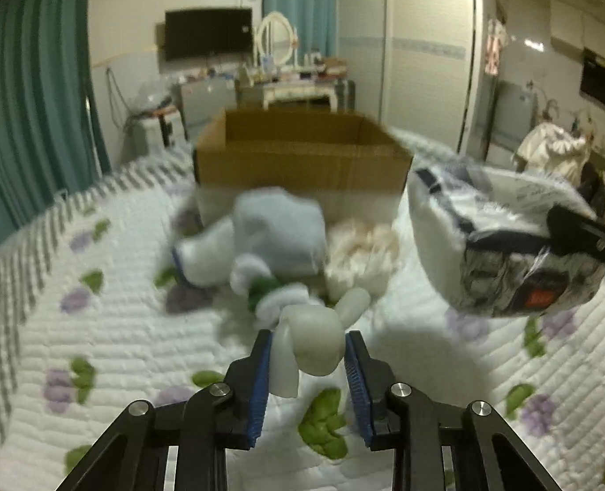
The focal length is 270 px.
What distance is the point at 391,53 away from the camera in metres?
1.912

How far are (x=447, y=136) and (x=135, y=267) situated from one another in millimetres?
2368

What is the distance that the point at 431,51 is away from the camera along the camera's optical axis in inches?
64.30

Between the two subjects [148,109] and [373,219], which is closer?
[373,219]

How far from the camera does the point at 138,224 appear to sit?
29.9 centimetres

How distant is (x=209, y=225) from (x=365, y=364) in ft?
0.751

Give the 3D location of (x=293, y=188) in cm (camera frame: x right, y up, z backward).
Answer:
(-0.9, 5.3, -25.0)

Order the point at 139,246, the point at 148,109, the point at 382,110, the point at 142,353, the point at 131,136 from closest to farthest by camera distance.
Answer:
the point at 142,353, the point at 139,246, the point at 148,109, the point at 131,136, the point at 382,110

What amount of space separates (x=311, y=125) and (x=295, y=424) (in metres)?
0.380

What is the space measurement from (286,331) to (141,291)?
196mm

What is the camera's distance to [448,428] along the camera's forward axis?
0.055 m

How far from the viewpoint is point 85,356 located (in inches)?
6.70

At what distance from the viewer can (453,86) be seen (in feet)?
5.447

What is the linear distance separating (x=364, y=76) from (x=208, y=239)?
270.1cm

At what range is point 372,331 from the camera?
194 mm

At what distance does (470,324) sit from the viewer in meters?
0.187

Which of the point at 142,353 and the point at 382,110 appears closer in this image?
the point at 142,353

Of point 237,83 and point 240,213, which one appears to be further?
point 237,83

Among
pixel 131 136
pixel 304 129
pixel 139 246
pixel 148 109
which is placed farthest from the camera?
pixel 131 136

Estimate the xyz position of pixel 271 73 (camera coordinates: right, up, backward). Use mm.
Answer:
(-254, 1401, -1883)

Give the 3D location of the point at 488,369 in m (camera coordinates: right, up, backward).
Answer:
(0.148, -0.095, -0.162)

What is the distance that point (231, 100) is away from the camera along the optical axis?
166.6cm

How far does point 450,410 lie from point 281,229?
170 mm
